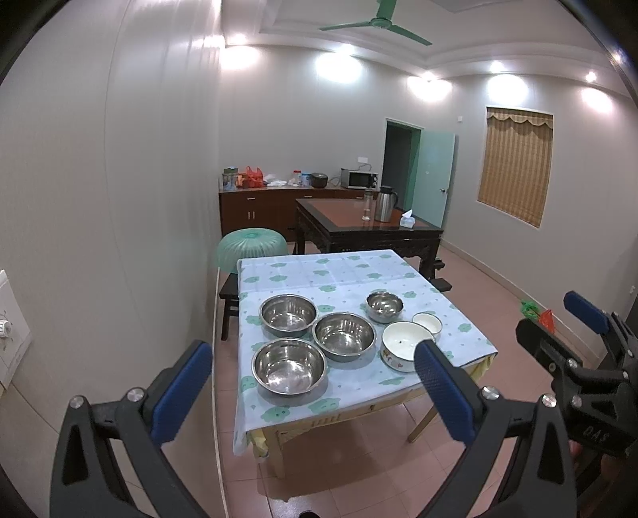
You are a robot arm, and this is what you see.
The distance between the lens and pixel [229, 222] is 3.06 m.
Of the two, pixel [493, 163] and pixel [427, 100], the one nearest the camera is pixel [493, 163].
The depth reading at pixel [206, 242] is 1.74 m.
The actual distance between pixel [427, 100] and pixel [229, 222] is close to 4.10 m.
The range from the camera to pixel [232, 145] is 2.94 m.
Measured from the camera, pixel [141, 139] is 0.49 m away.
